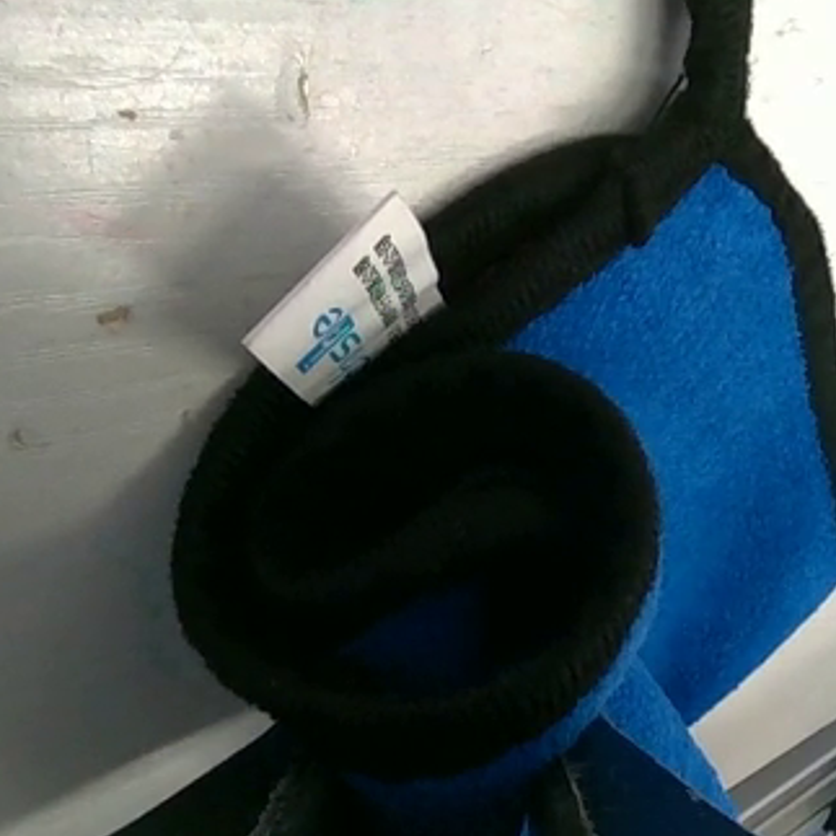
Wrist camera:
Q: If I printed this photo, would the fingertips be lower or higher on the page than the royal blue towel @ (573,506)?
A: lower
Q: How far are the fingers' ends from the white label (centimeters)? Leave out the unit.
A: 5.7
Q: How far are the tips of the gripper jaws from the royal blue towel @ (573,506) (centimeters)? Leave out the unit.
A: 4.3
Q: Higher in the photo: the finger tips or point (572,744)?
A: the finger tips
